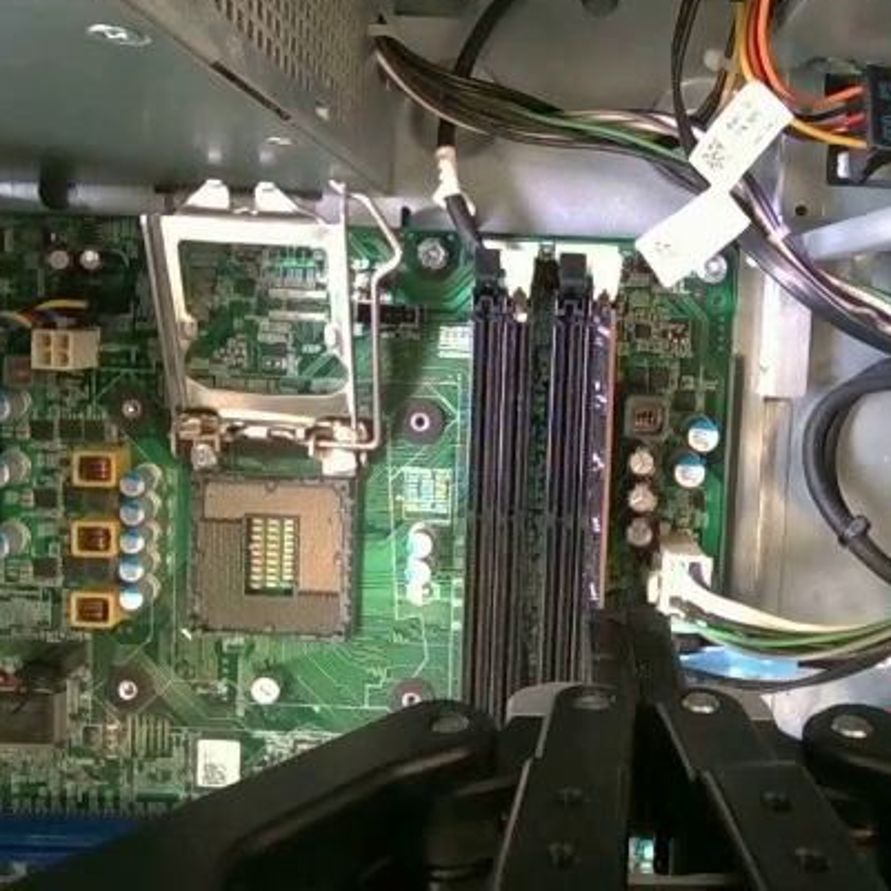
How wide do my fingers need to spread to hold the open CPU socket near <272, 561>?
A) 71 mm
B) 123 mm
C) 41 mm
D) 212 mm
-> C
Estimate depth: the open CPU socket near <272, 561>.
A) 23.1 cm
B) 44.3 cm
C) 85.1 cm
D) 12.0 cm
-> A
